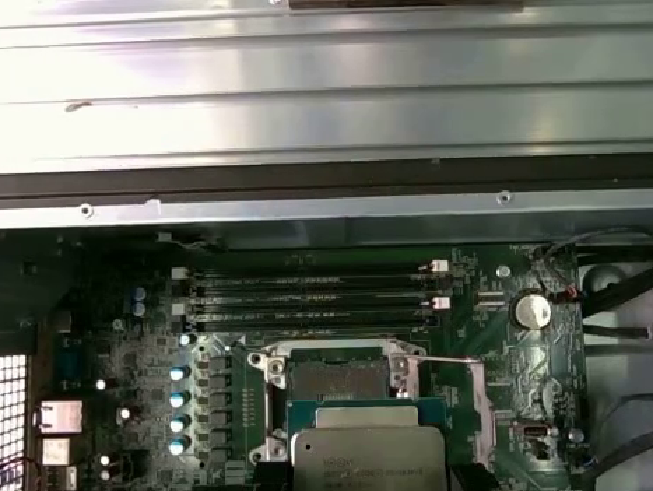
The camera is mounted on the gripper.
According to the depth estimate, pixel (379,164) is 181 mm from the camera.
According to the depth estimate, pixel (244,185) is 181 mm from the camera.
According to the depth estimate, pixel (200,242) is 312 mm from the camera.
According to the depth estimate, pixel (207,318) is 324 mm from the camera.
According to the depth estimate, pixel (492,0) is 364 mm from the camera.
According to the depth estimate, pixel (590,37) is 361 mm from the camera.
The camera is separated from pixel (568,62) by 359 mm.
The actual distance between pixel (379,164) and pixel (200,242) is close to 160 mm.
